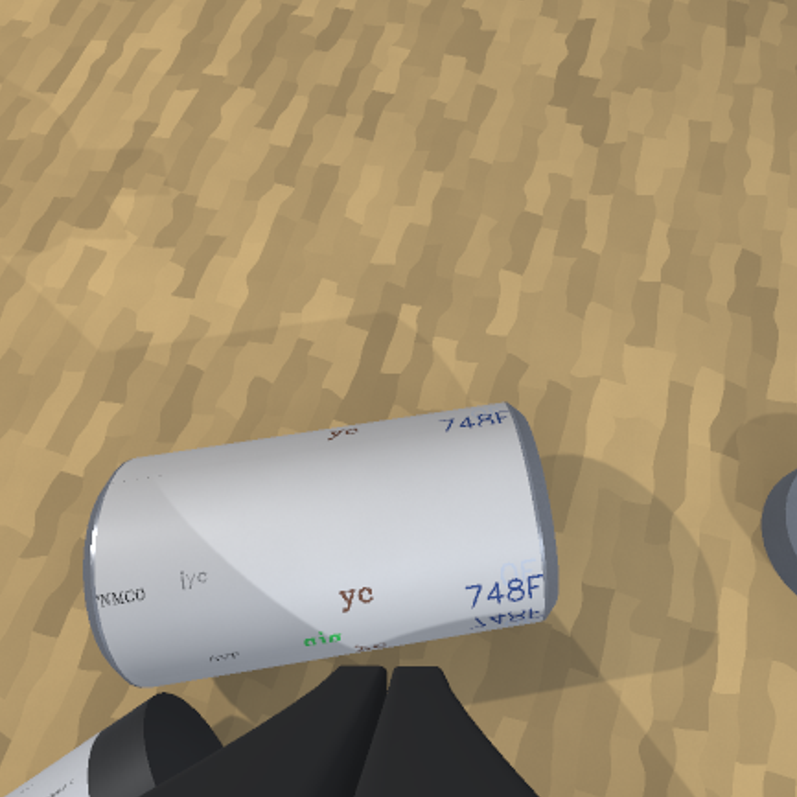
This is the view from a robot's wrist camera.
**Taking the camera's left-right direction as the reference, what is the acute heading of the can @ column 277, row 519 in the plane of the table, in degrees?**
7

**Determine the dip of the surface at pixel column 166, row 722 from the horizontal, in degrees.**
90

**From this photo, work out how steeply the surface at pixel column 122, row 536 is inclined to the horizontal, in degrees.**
4

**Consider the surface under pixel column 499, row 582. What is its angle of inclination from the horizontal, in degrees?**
44

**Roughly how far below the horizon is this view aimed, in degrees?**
68

